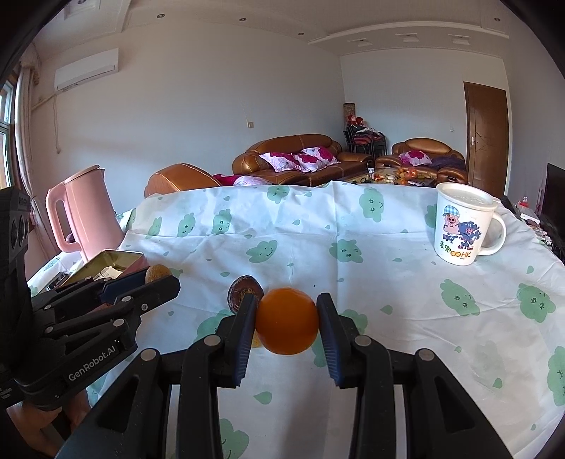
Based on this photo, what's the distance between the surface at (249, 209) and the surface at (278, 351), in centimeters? 33.7
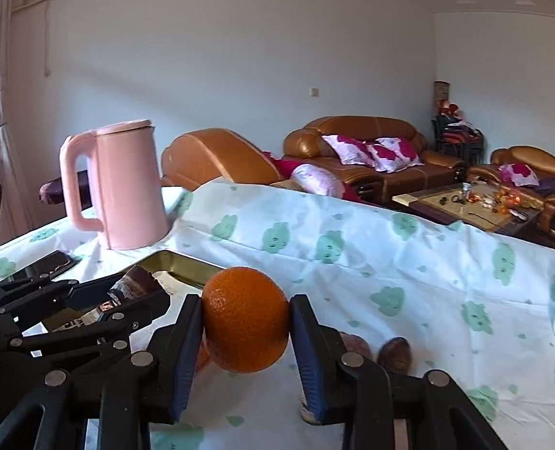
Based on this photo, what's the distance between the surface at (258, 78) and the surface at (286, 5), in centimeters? 90.6
